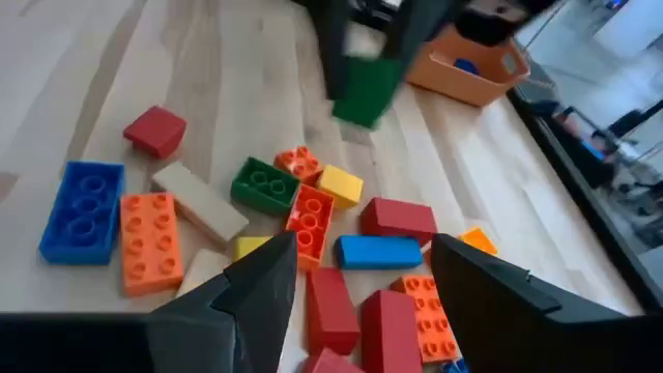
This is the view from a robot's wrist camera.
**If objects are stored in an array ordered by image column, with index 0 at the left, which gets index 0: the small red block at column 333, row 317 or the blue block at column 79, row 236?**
the blue block

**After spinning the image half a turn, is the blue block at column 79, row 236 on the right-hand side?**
yes

